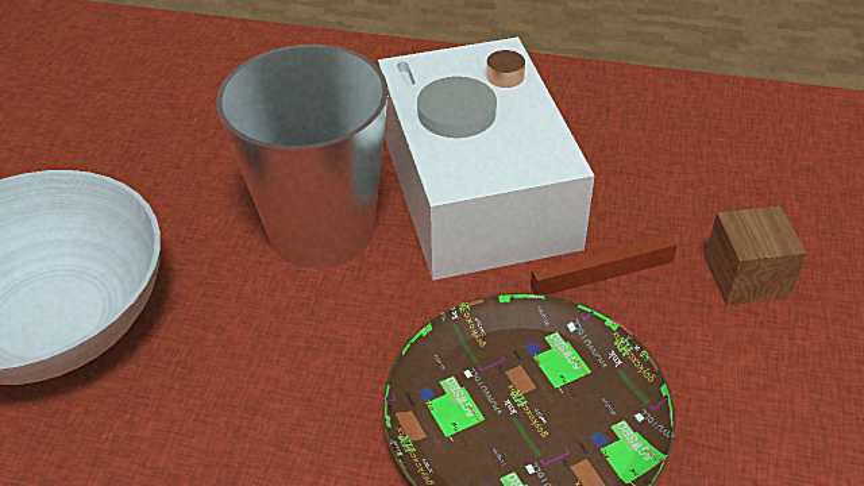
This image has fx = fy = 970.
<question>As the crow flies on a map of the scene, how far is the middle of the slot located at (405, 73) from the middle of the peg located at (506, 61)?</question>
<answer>0.061 m.</answer>
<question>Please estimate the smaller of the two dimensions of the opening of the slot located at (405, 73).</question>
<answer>0.007 m.</answer>
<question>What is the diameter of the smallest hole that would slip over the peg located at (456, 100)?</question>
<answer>0.046 m.</answer>
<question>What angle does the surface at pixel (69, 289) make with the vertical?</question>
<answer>90°.</answer>
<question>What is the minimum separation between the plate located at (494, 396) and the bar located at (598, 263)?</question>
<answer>0.008 m.</answer>
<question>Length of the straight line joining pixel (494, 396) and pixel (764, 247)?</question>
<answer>0.167 m.</answer>
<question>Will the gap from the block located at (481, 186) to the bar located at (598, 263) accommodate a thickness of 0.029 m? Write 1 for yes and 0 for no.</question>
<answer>0</answer>
